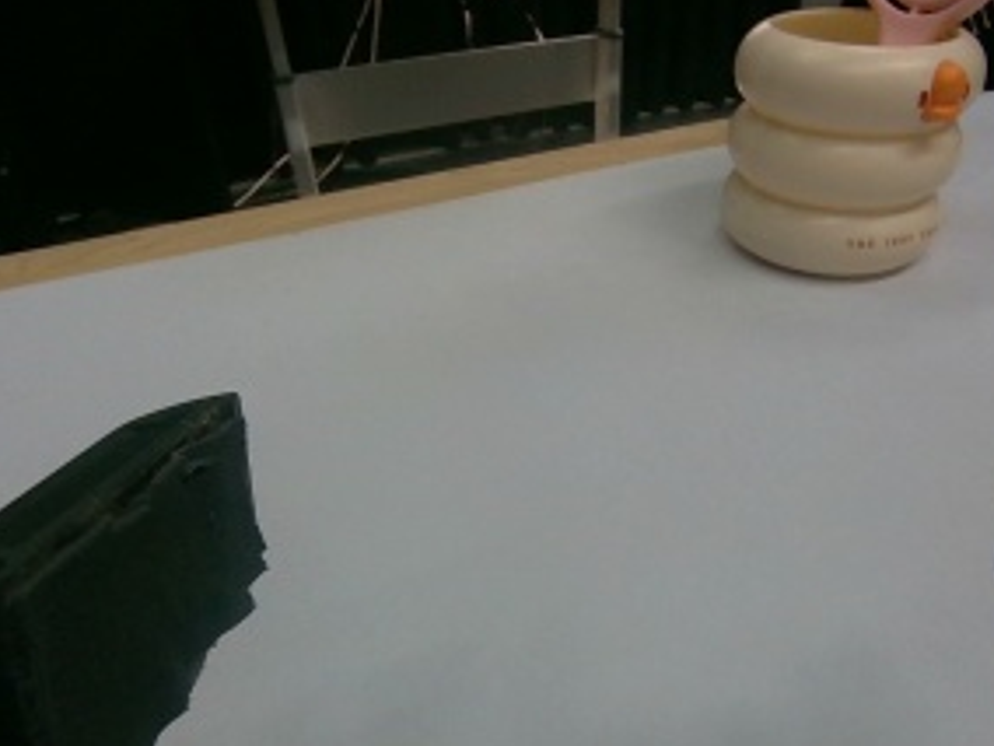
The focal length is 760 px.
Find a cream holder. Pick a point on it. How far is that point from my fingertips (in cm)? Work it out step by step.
Where the fingertips would meet: at (625, 443), depth ≈ 11.2 cm
Cream holder: at (841, 134), depth ≈ 30.9 cm
Forward = object depth - fingertip depth = 30.9 - 11.2 = 19.7 cm
Right of the fingertips ≈ 10.8 cm
Down from the fingertips ≈ -11.4 cm
Straight-line distance = sqrt(forward^2 + right^2 + down^2) = sqrt(19.7^2 + 10.8^2 + (-11.4)^2) = 25.2 cm
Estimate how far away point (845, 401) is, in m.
0.27
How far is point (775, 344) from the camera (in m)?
0.30
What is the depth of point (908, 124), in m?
0.30
